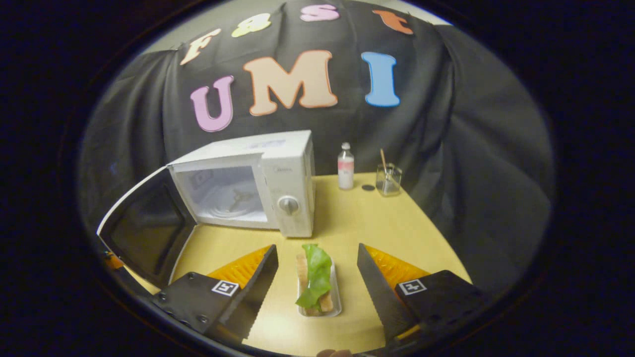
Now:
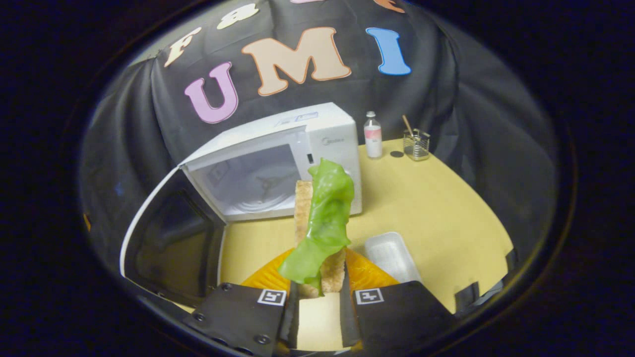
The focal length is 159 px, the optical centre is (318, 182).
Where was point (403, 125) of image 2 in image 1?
[379, 159]
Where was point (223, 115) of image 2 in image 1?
[218, 126]
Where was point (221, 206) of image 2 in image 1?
[195, 207]
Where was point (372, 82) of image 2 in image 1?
[357, 112]
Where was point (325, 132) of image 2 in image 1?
[276, 161]
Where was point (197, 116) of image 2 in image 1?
[196, 121]
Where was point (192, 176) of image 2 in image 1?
[176, 176]
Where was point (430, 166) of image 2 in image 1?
[398, 203]
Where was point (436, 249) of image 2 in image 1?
hidden
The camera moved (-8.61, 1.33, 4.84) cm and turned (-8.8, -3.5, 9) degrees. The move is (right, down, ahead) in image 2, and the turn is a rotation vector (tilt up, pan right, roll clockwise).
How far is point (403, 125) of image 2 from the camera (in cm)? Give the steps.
In image 1: (379, 159)
Lens distortion: too large to triangulate
Estimated depth ≈ 70.0 cm
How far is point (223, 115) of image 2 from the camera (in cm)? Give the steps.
In image 1: (218, 126)
Lens distortion: too large to triangulate
Estimated depth ≈ 59.3 cm
